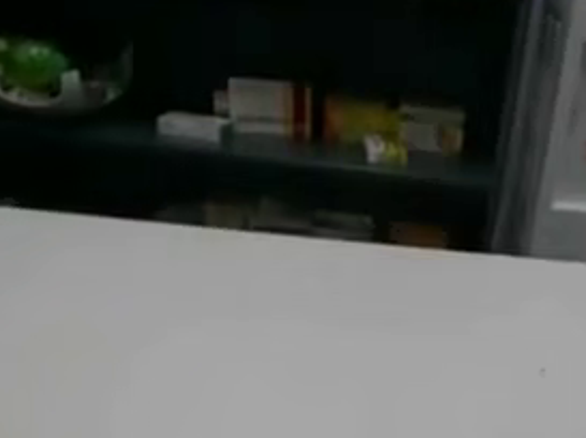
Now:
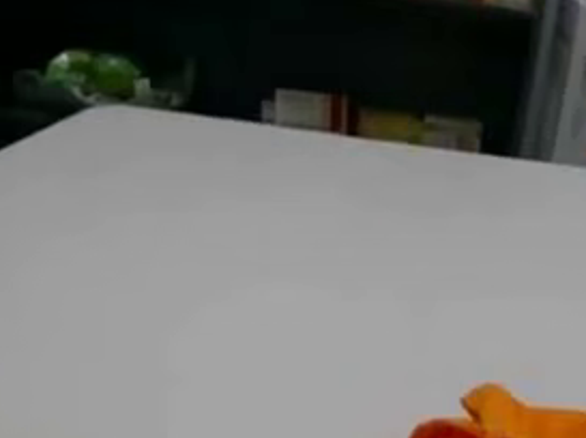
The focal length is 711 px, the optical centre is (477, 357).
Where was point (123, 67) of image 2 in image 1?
[46, 57]
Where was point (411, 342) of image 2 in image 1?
out of view
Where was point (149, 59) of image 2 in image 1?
[78, 45]
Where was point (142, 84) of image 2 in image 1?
[70, 77]
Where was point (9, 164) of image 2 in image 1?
out of view
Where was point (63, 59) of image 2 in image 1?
out of view
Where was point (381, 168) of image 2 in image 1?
[359, 301]
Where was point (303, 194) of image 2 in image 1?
[243, 386]
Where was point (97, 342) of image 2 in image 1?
out of view
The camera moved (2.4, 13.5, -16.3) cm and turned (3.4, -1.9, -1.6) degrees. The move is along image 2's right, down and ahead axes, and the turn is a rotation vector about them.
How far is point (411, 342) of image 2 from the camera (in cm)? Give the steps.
Match in image 1: out of view, so can't triangulate
Depth by eye ≈ 32.1 cm
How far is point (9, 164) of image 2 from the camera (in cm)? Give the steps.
Match in image 1: out of view, so can't triangulate
Depth by eye ≈ 44.1 cm
